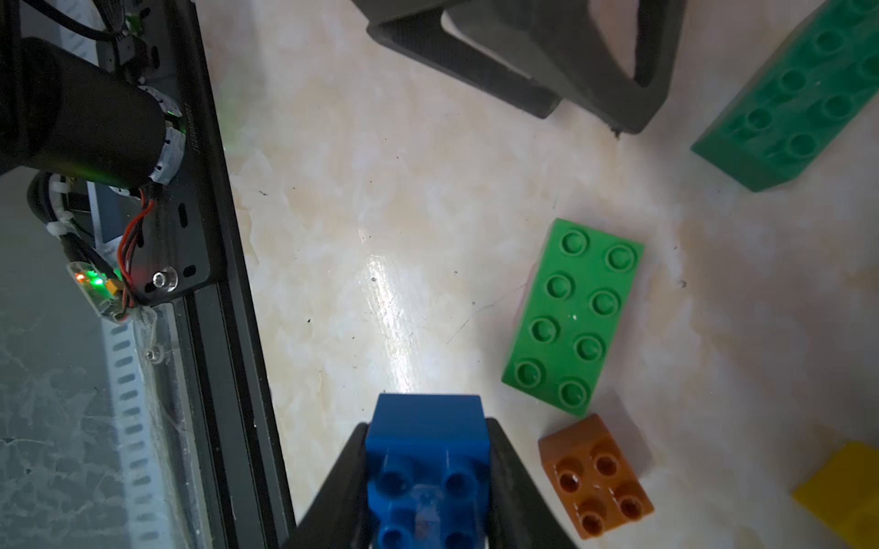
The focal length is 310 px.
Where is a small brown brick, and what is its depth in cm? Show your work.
Pixel: (594, 480)
Edges: (558, 496), (626, 460)
Size in pixels = √((626 - 558)² + (496 - 460)²) = 77 px
True size ≈ 3.2 cm
Depth = focal length · true size / size in pixels = 310 · 3.2 / 77 = 12.9 cm
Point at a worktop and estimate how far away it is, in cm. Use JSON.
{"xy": [380, 190], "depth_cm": 18.2}
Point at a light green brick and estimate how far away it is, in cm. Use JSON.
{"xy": [574, 316], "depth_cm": 12.4}
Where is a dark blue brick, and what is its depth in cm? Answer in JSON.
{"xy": [428, 456], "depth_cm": 7.8}
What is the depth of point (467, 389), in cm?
16.4
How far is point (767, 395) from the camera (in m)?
0.133
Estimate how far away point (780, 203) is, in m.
0.135
